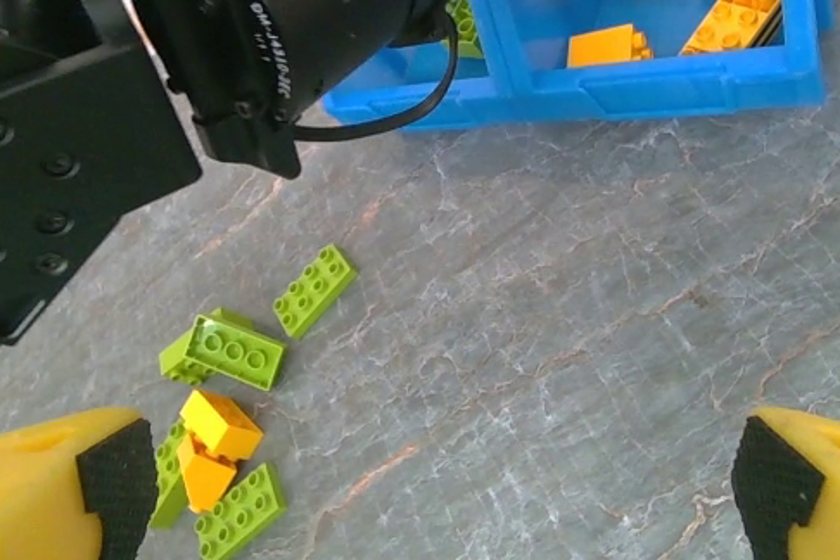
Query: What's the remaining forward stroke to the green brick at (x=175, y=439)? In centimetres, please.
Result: 26.6cm
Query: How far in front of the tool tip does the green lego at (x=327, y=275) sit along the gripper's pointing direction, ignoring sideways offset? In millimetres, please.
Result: 322mm
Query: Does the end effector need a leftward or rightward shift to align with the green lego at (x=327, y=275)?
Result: left
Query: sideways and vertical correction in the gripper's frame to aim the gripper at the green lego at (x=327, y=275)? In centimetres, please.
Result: left: 7.8cm / down: 18.7cm
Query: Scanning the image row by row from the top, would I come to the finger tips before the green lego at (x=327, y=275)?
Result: no
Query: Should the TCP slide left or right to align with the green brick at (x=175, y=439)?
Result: left
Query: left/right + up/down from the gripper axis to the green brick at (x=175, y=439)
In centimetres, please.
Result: left: 18.1cm / down: 28.4cm
